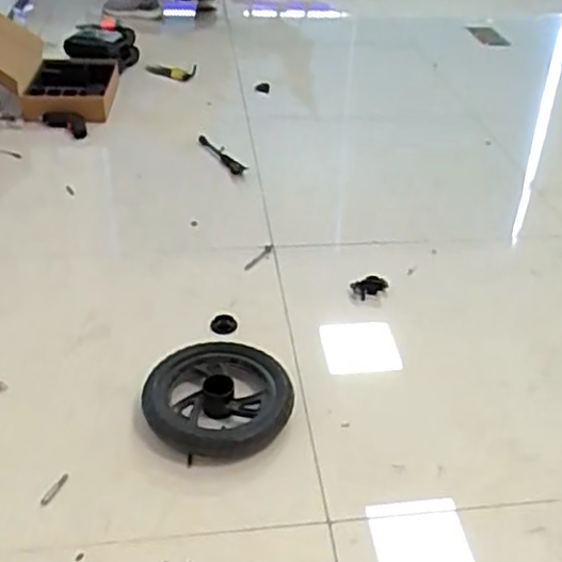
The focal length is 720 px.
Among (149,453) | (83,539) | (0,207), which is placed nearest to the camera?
(83,539)

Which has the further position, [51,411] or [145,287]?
[145,287]

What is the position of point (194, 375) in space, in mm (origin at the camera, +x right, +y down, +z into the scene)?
(-161, 178, 1349)

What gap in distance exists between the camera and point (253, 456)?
1230 mm

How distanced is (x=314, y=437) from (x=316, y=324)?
85.8 cm

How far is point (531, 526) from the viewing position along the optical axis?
1161 mm

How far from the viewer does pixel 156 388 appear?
1257mm

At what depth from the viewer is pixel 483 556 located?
3.698ft

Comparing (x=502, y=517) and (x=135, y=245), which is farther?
(x=135, y=245)

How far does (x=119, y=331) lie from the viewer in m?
1.552

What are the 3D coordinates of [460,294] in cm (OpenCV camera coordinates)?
(44.3, 3.4, 175.7)

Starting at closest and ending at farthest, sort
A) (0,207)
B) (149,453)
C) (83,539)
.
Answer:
(83,539), (149,453), (0,207)

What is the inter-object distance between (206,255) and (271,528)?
840 mm

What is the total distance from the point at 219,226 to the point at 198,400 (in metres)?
0.691

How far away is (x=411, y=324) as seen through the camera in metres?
1.717

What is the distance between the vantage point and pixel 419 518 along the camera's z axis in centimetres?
113.5

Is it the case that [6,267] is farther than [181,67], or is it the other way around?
[181,67]

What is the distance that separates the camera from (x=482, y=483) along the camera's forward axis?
1287mm

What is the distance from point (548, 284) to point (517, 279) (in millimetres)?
72

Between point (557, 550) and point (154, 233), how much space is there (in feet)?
4.092

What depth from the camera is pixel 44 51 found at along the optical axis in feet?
8.020

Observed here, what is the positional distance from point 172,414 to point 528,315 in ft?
2.930

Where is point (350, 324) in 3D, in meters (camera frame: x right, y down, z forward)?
(0.196, 0.124, 2.025)
